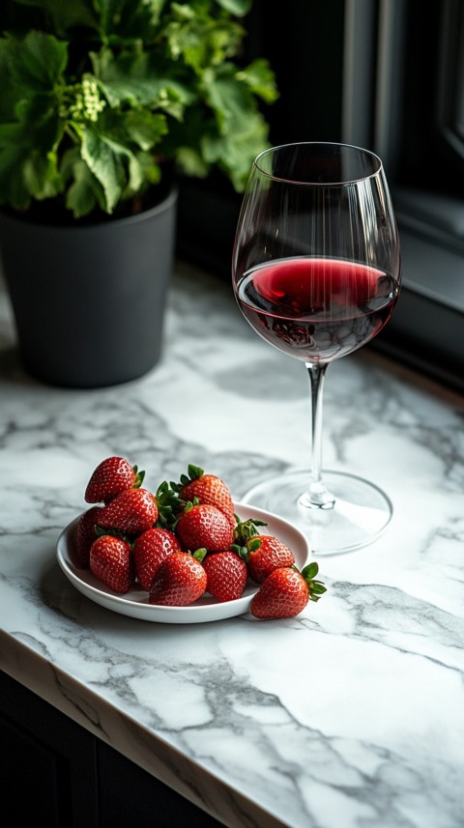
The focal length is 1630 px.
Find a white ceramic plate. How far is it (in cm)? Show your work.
Pixel: (176, 613)
Opposite edges: (79, 590), (307, 557)
Apparent span = √((307 − 79)² + (590 − 557)²) = 230 px
Real span ≈ 12.3 cm
Distance = focal length × real span ÷ apparent span = 1630 × 12.3 ÷ 230 = 87.2 cm
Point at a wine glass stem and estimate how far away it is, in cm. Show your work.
Pixel: (317, 484)
Opposite edges: (315, 364), (317, 507)
Apparent span = √((317 − 315)² + (507 − 364)²) = 143 px
Real span ≈ 8.4 cm
Distance = focal length × real span ÷ apparent span = 1630 × 8.4 ÷ 143 = 95.7 cm
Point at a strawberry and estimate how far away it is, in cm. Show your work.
Pixel: (286, 592)
Opposite edges: (251, 612), (318, 570)
Apparent span = √((318 − 251)² + (612 − 570)²) = 79 px
Real span ≈ 4.1 cm
Distance = focal length × real span ÷ apparent span = 1630 × 4.1 ÷ 79 = 84.6 cm
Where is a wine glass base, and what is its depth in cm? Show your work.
Pixel: (326, 522)
Opposite edges: (246, 493), (388, 524)
Apparent span = √((388 − 246)² + (524 − 493)²) = 145 px
Real span ≈ 8.6 cm
Distance = focal length × real span ÷ apparent span = 1630 × 8.6 ÷ 145 = 96.7 cm
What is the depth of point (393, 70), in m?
1.190
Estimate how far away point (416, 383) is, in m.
1.114
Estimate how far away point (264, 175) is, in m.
0.873
